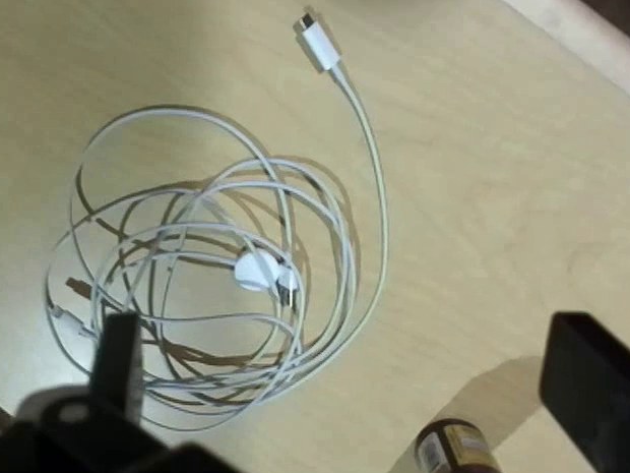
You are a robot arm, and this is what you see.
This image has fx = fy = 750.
How far does the point at (337, 460) lie from the point of view of this shot in centimetres?
Answer:
51.1 centimetres
Could you estimate how far the point at (629, 72) is from the camera in centimetres?
Answer:
45.6 centimetres
Based on this photo, what's the distance between the point at (12, 314) and the point at (552, 93) in centimetres?
Answer:
35.9 centimetres
